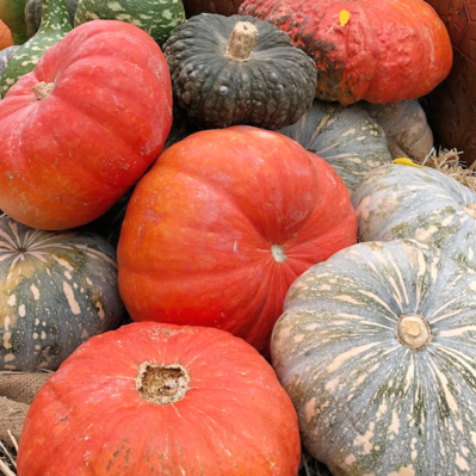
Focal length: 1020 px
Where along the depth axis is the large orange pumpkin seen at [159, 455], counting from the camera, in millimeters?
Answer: 978 mm
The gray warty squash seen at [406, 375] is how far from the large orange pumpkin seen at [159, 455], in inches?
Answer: 10.5 in
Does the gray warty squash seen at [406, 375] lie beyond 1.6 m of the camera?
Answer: no
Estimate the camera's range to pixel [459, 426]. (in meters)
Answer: 1.037 m
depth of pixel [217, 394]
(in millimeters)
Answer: 1034 mm
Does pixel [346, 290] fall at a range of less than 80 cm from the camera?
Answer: no
